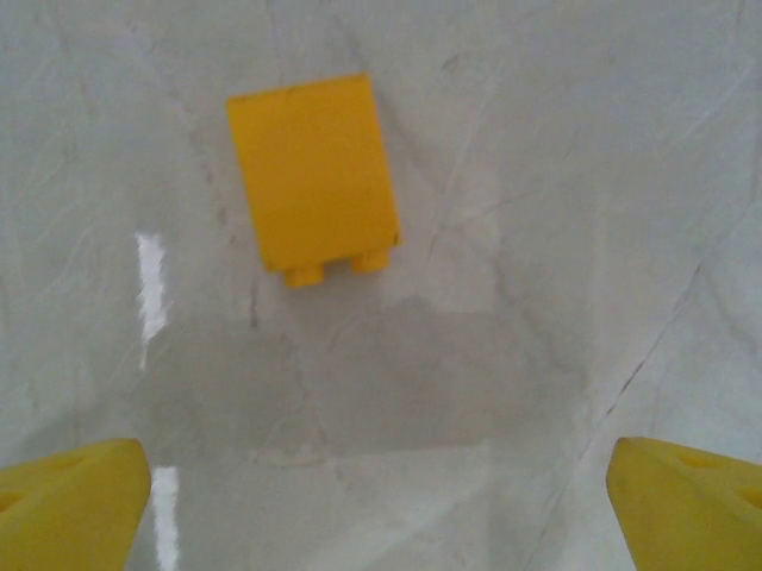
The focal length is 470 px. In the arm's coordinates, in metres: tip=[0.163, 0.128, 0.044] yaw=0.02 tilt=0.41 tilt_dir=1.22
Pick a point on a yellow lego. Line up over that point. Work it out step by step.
Yellow lego: at (307, 139)
Where the gripper would land: (359, 412)
Error right in the image ≈ -0.012 m
Error up in the image ≈ 0.067 m
Image right, in the arm's axes = (cos(yaw), sin(yaw)) = (cos(0.02), sin(0.02)) = (1.000, 0.020)
Image up, in the arm's axes = (-sin(yaw), cos(yaw)) = (-0.020, 1.000)
Move = error right × image right + error up × image up = -0.012 × (1.000, 0.020) + 0.067 × (-0.020, 1.000) = (-0.013, 0.067) m
New position = tip + move = (0.163, 0.128) + (-0.013, 0.067) = (0.150, 0.195) m
Length of the move = √((-0.013)² + 0.067²) = 0.068 m
Already lined up (within 0.02 m)? 0.068 ≥ 0.02, so no
